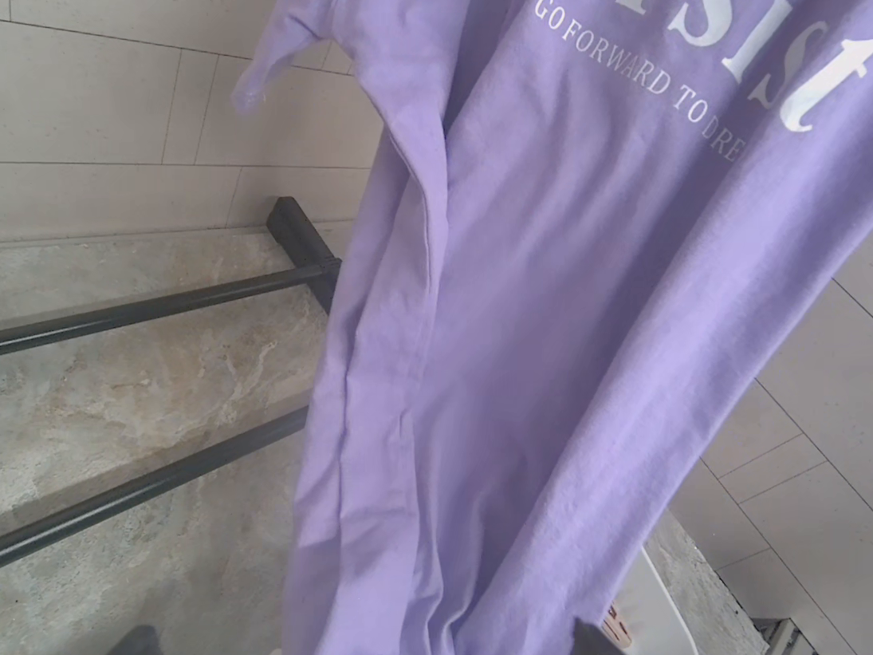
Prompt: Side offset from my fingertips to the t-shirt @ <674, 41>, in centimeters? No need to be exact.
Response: 13cm right.

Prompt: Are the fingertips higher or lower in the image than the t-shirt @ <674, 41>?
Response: Lower.

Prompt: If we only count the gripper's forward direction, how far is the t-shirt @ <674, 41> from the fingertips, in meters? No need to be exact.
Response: Approximately 0.20m.

